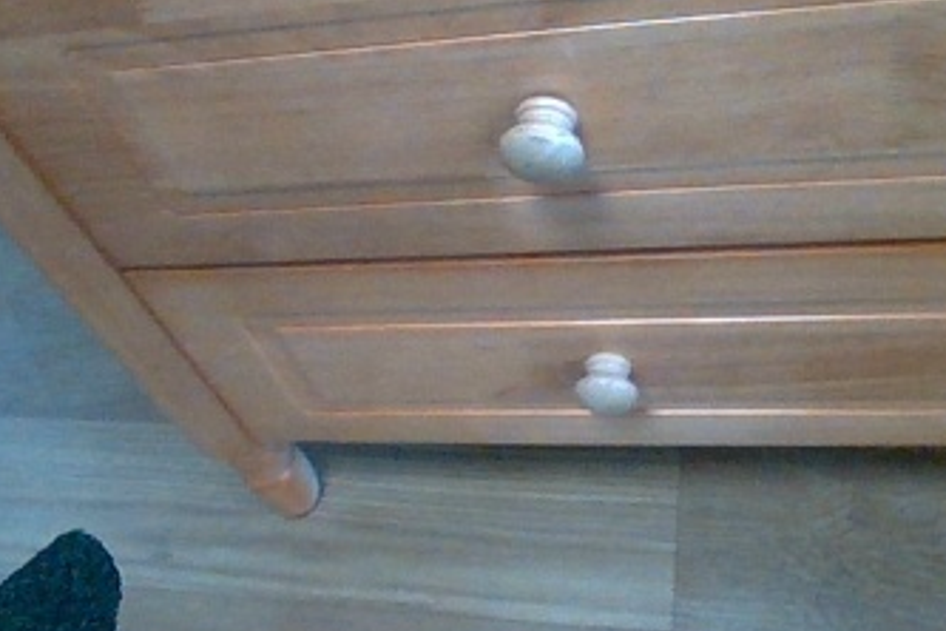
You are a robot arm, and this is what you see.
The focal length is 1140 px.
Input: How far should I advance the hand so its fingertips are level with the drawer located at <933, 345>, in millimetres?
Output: 286 millimetres from the fingertips.
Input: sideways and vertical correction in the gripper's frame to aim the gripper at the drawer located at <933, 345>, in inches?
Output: The gripper should go 7 inches right and 6 inches down.
